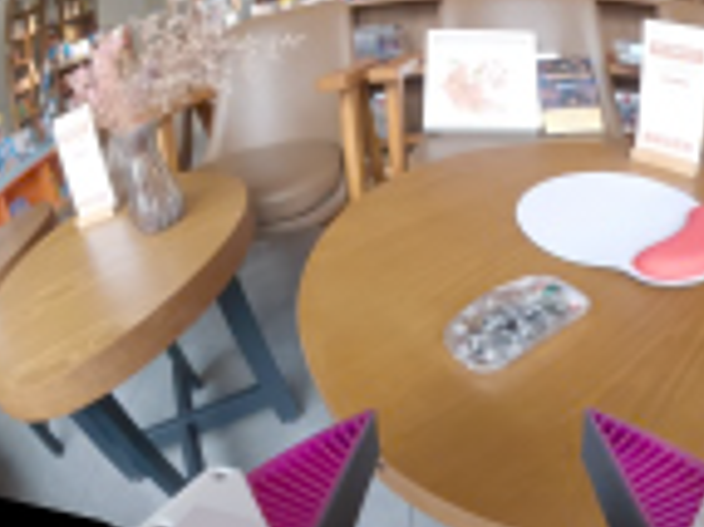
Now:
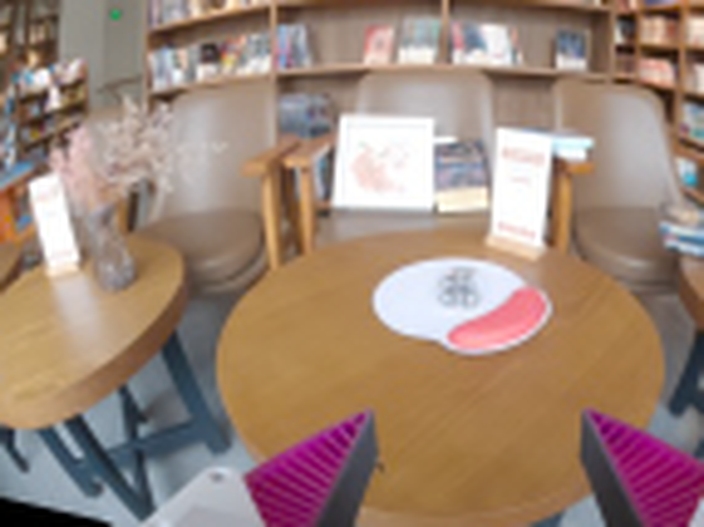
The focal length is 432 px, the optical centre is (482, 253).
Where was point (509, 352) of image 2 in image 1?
out of view
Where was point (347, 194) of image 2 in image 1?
[439, 115]
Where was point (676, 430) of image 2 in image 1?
out of view
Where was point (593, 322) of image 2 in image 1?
out of view
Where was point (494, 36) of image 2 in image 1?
out of view
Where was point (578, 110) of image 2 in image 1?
hidden
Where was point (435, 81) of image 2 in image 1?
out of view
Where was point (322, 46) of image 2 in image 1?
out of view
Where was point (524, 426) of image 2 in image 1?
out of view
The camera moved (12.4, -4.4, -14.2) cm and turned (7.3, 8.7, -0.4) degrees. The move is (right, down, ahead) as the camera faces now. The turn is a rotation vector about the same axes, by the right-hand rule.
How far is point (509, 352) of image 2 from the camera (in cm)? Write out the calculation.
Match in image 1: out of view, so can't triangulate
Depth by eye ≈ 52.6 cm
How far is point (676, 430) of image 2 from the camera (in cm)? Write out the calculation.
Match in image 1: out of view, so can't triangulate
Depth by eye ≈ 105.0 cm
